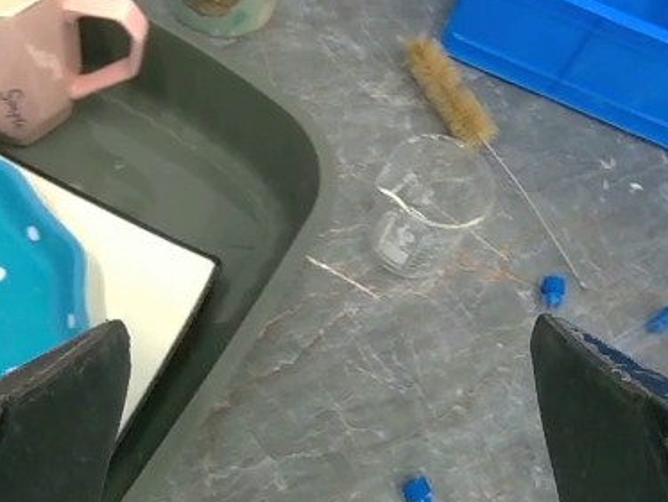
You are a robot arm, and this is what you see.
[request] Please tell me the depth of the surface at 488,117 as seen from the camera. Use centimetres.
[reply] The distance between the lens and the surface at 488,117 is 45.6 cm.
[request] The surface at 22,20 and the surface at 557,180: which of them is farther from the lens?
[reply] Checking the surface at 22,20 against the surface at 557,180, the farther from the camera turns out to be the surface at 557,180.
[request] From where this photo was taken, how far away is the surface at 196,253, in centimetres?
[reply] The surface at 196,253 lies at roughly 34.3 cm from the camera.
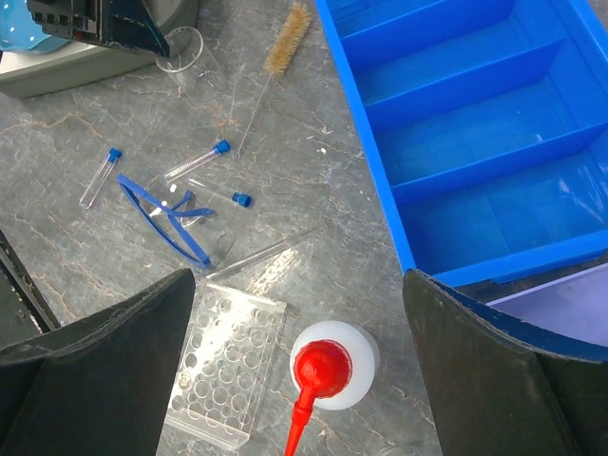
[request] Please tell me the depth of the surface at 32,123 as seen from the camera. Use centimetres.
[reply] The distance between the lens and the surface at 32,123 is 52.6 cm.
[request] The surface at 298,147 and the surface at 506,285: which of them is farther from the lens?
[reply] Checking the surface at 298,147 against the surface at 506,285, the farther from the camera turns out to be the surface at 298,147.
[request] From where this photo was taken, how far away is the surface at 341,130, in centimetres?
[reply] The surface at 341,130 lies at roughly 40.5 cm from the camera.
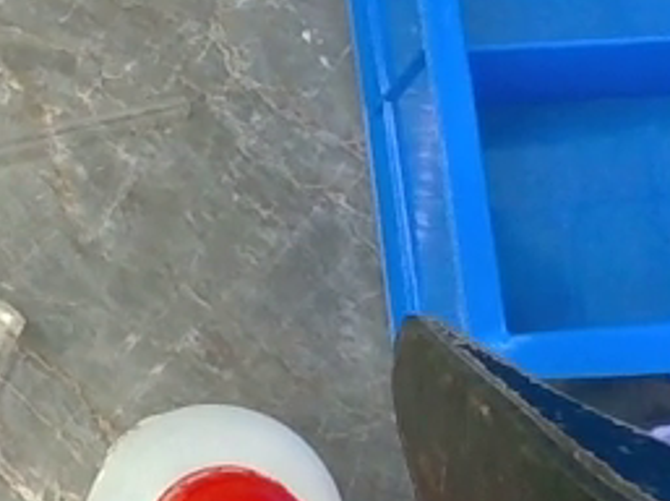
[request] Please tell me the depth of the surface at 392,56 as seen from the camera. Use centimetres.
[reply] The distance between the lens and the surface at 392,56 is 32.2 cm.
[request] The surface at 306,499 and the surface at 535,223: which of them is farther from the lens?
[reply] Checking the surface at 306,499 against the surface at 535,223, the farther from the camera turns out to be the surface at 535,223.
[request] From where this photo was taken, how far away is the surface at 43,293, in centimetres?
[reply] The surface at 43,293 lies at roughly 31.6 cm from the camera.
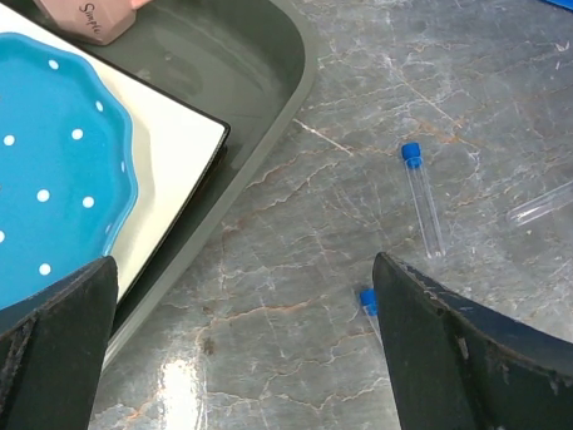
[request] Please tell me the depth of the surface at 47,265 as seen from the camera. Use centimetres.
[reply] The distance between the lens and the surface at 47,265 is 29.0 cm.
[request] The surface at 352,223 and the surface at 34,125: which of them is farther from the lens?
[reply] Checking the surface at 352,223 against the surface at 34,125, the farther from the camera turns out to be the surface at 352,223.
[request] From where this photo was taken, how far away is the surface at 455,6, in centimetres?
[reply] The surface at 455,6 lies at roughly 42.2 cm from the camera.
